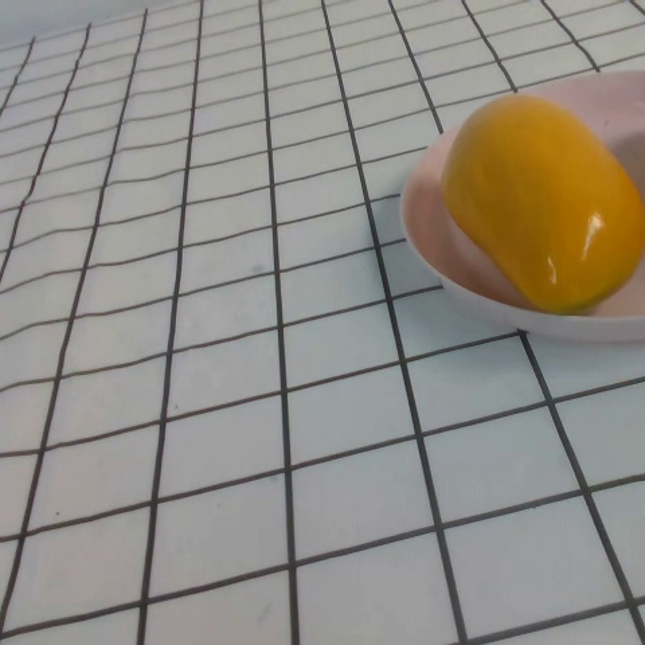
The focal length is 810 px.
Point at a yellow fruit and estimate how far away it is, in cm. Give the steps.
Position in the image: (536, 191)
Edge pixels: (487, 255), (604, 146)
Apparent size = sqrt((604 - 487)^2 + (255 - 146)^2) = 160 px
Real size: about 6.0 cm
Distance = focal length * real size / apparent size = 810 * 6.0 / 160 = 30.4 cm
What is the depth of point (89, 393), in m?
0.34
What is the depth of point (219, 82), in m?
0.54
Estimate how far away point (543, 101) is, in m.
0.33
